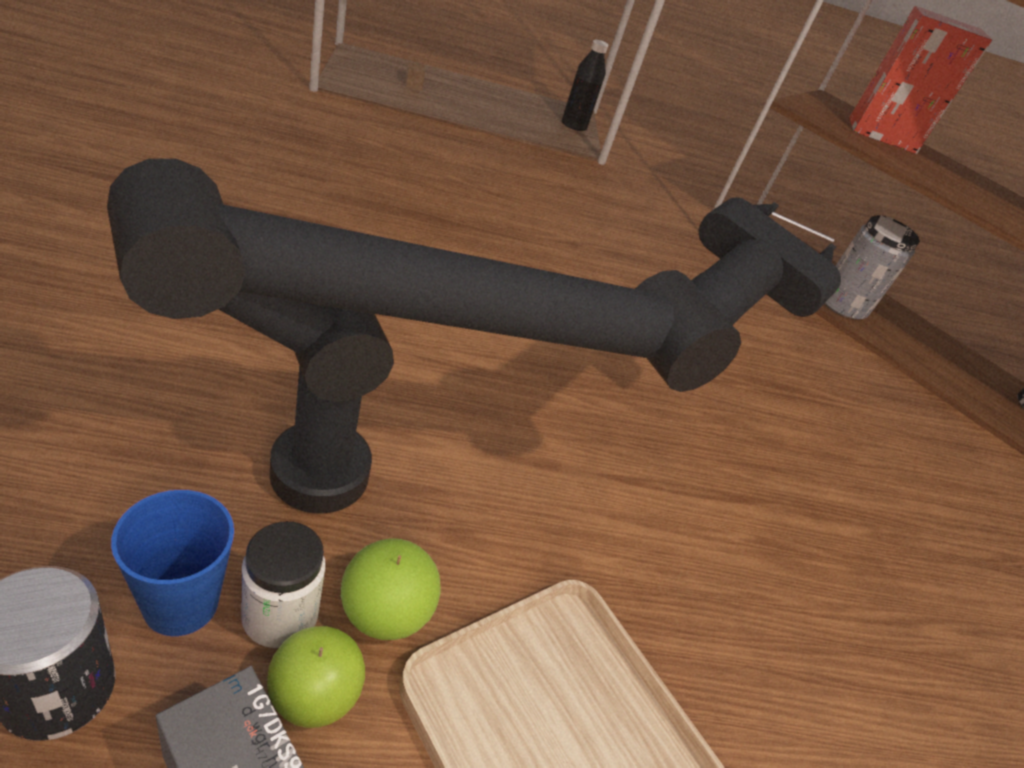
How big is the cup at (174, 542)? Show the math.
True size ≈ 11.0 cm
Opposite edges: (152, 495), (211, 618)
Size in pixels = √((211 - 152)² + (618 - 495)²) = 136 px
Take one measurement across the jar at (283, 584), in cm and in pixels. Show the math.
True size ≈ 5.7 cm
Opposite edges: (242, 584), (322, 584)
Size in pixels = 322 - 242 = 80 px
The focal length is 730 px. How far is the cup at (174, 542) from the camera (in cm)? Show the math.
Depth = focal length × true size / size in pixels = 730 × 11.0 / 136 = 59.0 cm
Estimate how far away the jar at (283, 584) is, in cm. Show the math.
Depth = focal length × true size / size in pixels = 730 × 5.7 / 80 = 52.0 cm
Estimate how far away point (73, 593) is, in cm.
47.4
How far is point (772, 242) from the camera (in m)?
0.708
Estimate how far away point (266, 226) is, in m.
0.479
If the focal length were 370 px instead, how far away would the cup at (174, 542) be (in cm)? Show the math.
Depth = focal length × true size / size in pixels = 370 × 11.0 / 136 = 29.9 cm
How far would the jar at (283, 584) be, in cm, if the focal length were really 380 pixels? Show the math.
Depth = focal length × true size / size in pixels = 380 × 5.7 / 80 = 27.1 cm
